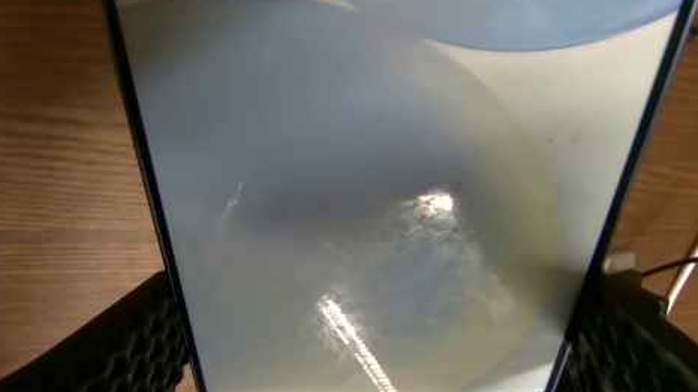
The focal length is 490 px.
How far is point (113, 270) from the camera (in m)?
0.286
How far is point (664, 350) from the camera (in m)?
0.069
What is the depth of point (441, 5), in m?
0.064
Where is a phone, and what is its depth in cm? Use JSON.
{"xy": [397, 23], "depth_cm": 6.5}
